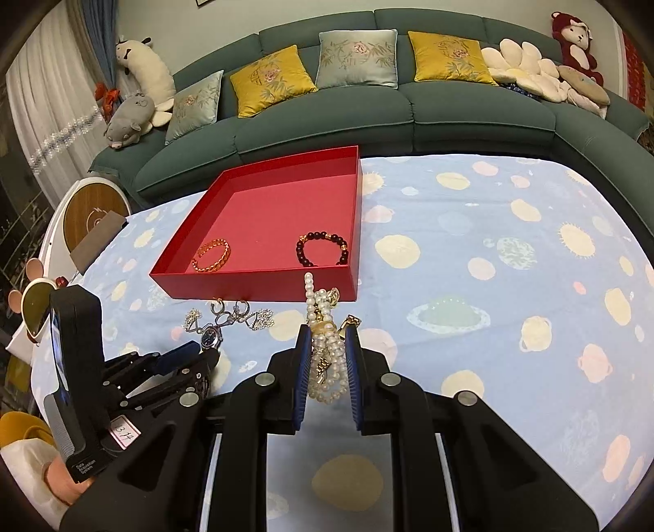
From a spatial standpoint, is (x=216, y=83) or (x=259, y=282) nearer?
(x=259, y=282)

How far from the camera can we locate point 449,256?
235mm

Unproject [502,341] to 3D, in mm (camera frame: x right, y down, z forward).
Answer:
(144, 62, 164)

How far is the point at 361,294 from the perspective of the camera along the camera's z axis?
0.229 meters

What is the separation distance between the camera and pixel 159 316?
26.5 centimetres

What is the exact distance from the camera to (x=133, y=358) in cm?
17.1

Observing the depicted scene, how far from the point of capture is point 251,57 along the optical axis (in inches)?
42.92

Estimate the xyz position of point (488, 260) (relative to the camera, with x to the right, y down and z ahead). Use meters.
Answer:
(0.164, -0.005, 0.219)

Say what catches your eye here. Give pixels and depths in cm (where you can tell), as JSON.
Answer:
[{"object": "dark bead bracelet", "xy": [323, 248]}, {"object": "gold bangle", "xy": [213, 256]}, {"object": "green sofa", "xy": [368, 115], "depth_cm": 77.5}, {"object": "blue planet-print cloth", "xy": [491, 287], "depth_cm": 20.0}, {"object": "pearl necklace", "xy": [323, 348]}, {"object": "round wooden stand", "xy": [88, 213]}]

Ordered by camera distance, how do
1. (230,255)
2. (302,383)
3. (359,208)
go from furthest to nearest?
(230,255) → (359,208) → (302,383)

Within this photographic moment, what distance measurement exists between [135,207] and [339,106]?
4.025 feet

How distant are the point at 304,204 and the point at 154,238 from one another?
1.028ft

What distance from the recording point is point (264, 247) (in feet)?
1.000

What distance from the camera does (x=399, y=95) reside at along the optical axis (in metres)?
0.790

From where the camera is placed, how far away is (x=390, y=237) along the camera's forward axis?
0.888 ft

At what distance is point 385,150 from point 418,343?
0.879m

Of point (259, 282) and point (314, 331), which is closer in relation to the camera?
point (314, 331)

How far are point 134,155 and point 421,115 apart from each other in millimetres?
1470
